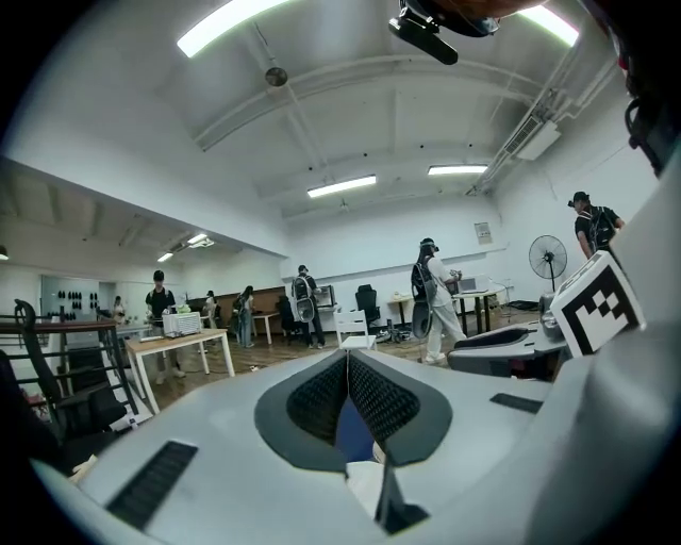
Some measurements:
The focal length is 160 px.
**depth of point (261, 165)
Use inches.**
90

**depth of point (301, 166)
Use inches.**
99

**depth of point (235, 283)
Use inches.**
170

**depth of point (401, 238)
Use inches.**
140

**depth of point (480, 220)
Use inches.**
125

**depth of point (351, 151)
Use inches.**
92

